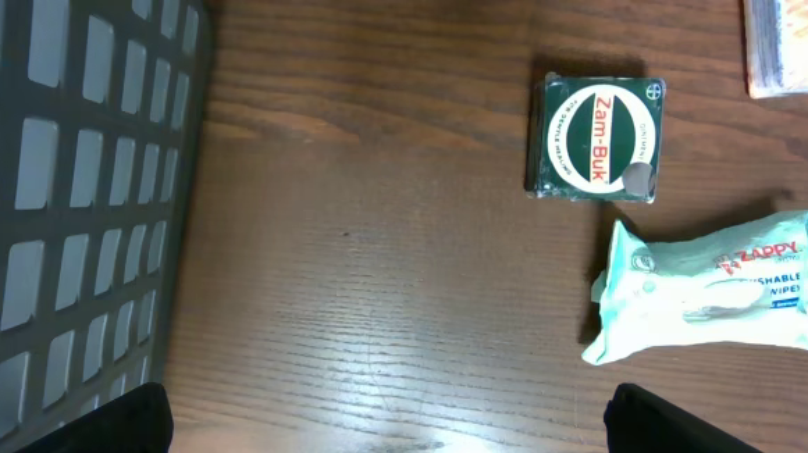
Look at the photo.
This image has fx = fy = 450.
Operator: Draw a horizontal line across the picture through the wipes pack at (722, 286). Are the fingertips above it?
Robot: no
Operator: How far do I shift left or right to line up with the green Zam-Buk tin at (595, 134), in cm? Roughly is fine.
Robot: 11 right
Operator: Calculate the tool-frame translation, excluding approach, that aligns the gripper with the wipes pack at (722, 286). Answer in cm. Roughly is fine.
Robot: 17 right, 4 down
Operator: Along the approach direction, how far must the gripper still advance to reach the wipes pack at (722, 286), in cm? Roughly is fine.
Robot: 12
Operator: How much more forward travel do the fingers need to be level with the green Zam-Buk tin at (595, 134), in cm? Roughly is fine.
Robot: 16
